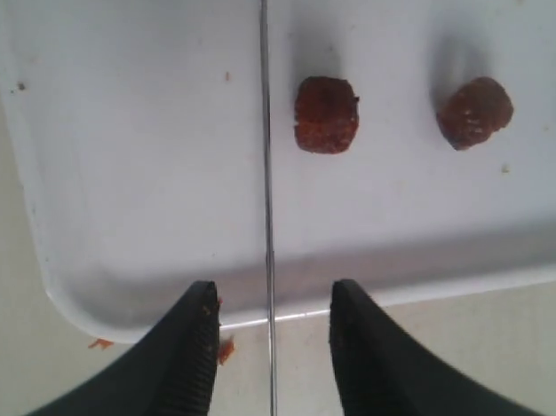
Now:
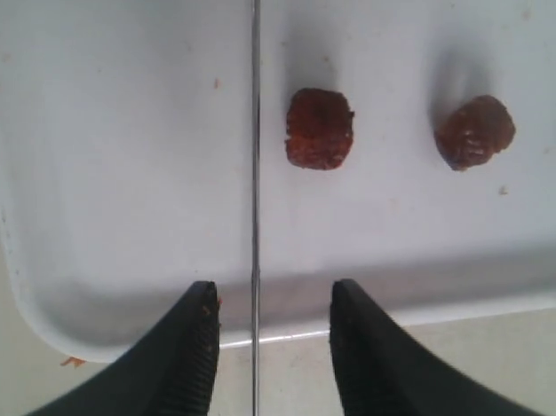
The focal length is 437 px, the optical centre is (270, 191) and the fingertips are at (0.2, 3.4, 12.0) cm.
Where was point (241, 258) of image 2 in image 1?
[255, 241]
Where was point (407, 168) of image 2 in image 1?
[411, 150]
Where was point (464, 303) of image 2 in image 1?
[470, 277]
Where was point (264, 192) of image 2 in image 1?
[275, 177]
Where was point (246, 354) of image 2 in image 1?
[262, 332]
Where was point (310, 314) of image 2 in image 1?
[322, 292]
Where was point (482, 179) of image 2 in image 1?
[484, 157]
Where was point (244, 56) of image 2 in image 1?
[253, 49]
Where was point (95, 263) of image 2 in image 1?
[119, 250]
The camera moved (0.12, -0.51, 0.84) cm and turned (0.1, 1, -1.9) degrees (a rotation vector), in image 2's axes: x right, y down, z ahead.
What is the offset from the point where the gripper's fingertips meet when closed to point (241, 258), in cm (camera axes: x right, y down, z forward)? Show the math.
In image 1: (255, 241)
Lens distortion: small
With the camera's turn undone = (255, 241) rotated by (-0.1, -1, 1.9) degrees = (246, 241)
Disparity in y = 241 - 258 = -17 px
Pixels from centre = 241 - 191 = 50 px
Depth = (focal length * move down - pixels from centre * move ahead) / disparity = (437 * (-0.51) - 50 * 0.84) / (-17) = (-222.87 - 42) / (-17) = -264.87 / (-17) = 15.6 cm
Right of the camera = (x - centre x) * depth / focal length = (241 - 270) * 15.6 / 437 = -1.0 cm
Down from the camera = (y - centre y) * depth / focal length = (258 - 191) * 15.6 / 437 = 2.4 cm
Offset = (right, down, depth) - fingertips = (-1.0, 2.4, 15.6) - (0.2, 3.4, 12.0) = (-1.2, -1.0, 3.6) cm
Between the fingers? no
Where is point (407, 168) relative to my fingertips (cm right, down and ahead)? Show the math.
In image 1: (411, 150)
Lens distortion: small
With the camera's turn undone = (411, 150) rotated by (-0.1, -1, 1.9) degrees = (404, 156)
Disparity in y = 156 - 168 = -12 px
Pixels from centre = 156 - 191 = -35 px
Depth = (focal length * move down - pixels from centre * move ahead) / disparity = (437 * (-0.51) - (-35) * 0.84) / (-12) = (-222.87 - (-29.4)) / (-12) = -193.47 / (-12) = 16.1 cm
Right of the camera = (x - centre x) * depth / focal length = (407 - 270) * 16.1 / 437 = 5.0 cm
Down from the camera = (y - centre y) * depth / focal length = (168 - 191) * 16.1 / 437 = -0.8 cm
Offset = (right, down, depth) - fingertips = (5.0, -0.8, 16.1) - (0.2, 3.4, 12.0) = (4.8, -4.2, 4.1) cm
Between the fingers? no
